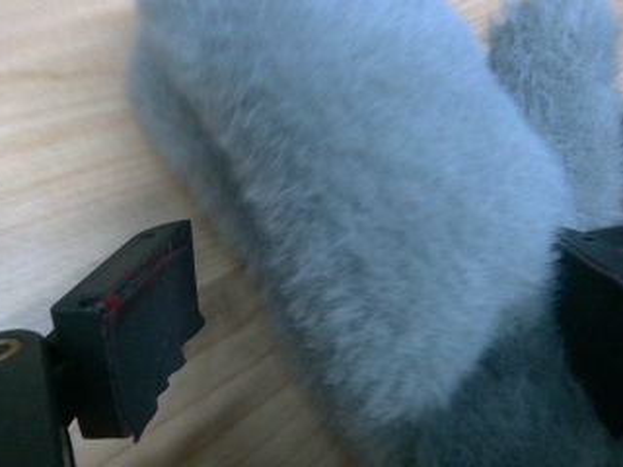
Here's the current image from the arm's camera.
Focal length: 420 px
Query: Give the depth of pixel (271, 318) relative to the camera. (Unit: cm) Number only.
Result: 11.5
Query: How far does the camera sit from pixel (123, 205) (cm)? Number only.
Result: 11.8
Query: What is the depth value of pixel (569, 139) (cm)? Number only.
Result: 11.4
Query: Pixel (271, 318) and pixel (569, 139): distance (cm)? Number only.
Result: 9.5
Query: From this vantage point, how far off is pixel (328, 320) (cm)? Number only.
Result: 7.9
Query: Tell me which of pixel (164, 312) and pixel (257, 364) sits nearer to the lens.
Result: pixel (164, 312)
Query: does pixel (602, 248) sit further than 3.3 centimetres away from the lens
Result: yes
